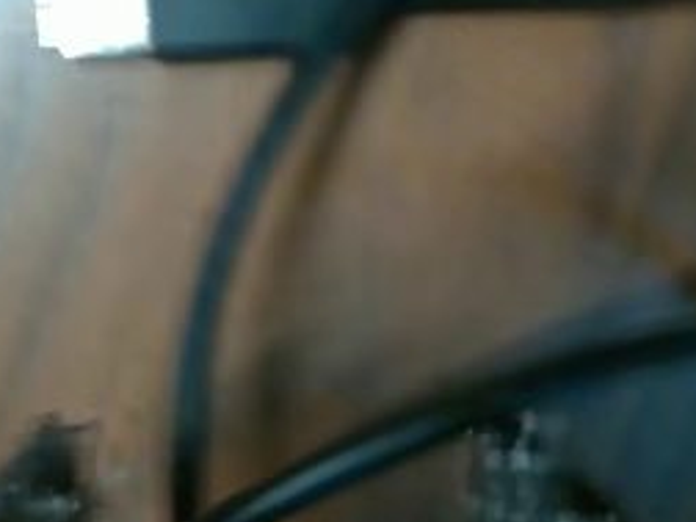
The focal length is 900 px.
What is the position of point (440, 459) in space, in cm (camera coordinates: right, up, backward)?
(1.3, -2.9, -13.8)

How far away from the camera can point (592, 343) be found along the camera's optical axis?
5.41 inches

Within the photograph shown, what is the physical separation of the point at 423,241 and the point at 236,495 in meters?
0.046

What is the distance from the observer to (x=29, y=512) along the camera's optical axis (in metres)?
0.082

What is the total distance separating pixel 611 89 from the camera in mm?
130

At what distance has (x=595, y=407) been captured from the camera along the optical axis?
0.140m

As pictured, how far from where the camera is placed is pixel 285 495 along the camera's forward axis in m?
0.134

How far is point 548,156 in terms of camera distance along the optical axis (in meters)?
0.131

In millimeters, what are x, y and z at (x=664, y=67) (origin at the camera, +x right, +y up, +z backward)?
(45, 28, -131)

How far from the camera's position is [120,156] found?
0.123 meters

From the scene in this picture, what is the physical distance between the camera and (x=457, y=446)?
0.138 m

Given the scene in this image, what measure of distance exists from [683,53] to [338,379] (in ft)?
0.224

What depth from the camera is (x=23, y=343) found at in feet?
0.414

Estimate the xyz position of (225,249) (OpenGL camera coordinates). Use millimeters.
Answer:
(-18, 2, -127)

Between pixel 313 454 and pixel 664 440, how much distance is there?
0.174ft

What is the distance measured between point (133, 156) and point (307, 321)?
34 mm

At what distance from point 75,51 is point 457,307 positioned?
0.215 ft
